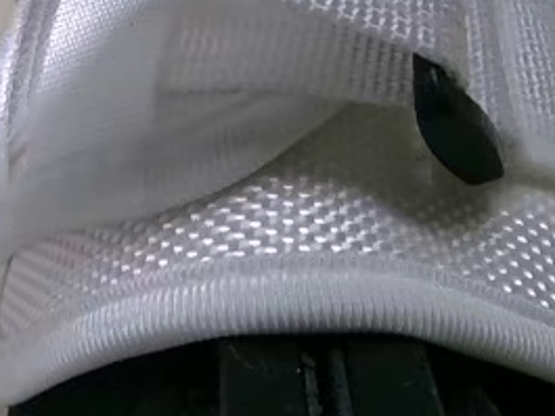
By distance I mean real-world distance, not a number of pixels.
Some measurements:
Input: How far is the spot at (x=1, y=387) away from the spot at (x=74, y=350)? No need to be exact. Say it as you would aloud.
Output: Thirteen millimetres
Input: So how far away from us is the spot at (x=19, y=337) in this picture? No need to be exact. Say it as you would aloud.
Output: Seventy-eight millimetres
Input: From this vantage point, how far off is the spot at (x=1, y=387)? No need to be exact. Say it as you would aloud.
Output: Eighty millimetres
Input: please estimate depth for the spot at (x=449, y=111)
No need to be exact. Say it as you would aloud.
Output: Seventy-two millimetres
Input: How far from the spot at (x=378, y=251) is the spot at (x=539, y=174)? No need to be exact. Say it as you would aloud.
Output: Twenty-one millimetres
